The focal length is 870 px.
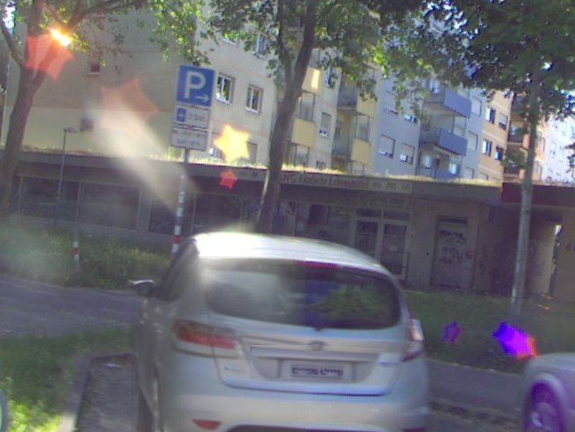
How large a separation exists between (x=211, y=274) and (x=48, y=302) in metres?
8.01

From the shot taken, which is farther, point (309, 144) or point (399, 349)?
point (309, 144)

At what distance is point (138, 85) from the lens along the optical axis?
4222 cm

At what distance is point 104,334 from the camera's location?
9.13m

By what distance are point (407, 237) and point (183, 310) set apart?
27.4m

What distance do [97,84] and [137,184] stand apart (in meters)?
7.04

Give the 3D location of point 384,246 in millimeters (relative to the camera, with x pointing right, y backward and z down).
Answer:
(3641, -32600, 1082)

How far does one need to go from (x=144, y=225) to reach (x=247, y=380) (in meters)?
34.6

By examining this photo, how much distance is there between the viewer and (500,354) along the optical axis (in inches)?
410

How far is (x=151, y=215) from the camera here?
127 ft

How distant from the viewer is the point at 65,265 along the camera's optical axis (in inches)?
593

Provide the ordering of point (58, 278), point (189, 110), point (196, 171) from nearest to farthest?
point (189, 110), point (58, 278), point (196, 171)

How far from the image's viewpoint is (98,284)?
15.2m

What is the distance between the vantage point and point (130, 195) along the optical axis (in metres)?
46.8

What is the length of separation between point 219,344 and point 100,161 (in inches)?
1339

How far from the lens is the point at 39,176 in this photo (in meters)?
42.6

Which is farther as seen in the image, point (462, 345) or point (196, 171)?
point (196, 171)

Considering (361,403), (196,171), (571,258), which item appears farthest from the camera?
(196,171)

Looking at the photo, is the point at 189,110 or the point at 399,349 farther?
the point at 189,110

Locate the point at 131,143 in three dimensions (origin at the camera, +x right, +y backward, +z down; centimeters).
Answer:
(-733, -4220, -328)

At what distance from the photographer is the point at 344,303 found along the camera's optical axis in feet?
17.5

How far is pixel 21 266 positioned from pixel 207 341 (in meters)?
11.4

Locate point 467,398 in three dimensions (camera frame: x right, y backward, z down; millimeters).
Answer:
(1700, -8113, 1663)
